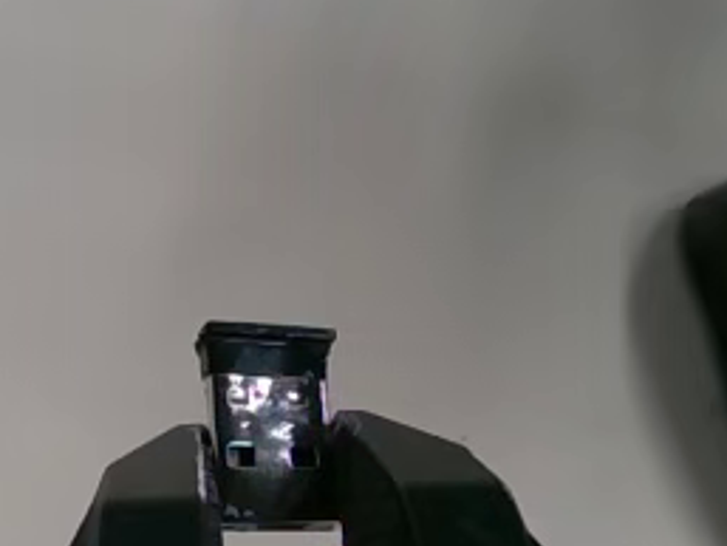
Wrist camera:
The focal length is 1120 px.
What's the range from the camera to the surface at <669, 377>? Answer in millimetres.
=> 244
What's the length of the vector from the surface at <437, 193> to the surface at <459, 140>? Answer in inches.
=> 0.7
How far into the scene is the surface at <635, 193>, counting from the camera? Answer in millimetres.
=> 273
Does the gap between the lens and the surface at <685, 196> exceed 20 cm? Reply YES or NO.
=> YES.
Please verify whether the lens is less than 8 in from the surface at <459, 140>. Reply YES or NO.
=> NO.
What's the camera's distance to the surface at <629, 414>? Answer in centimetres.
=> 23.7
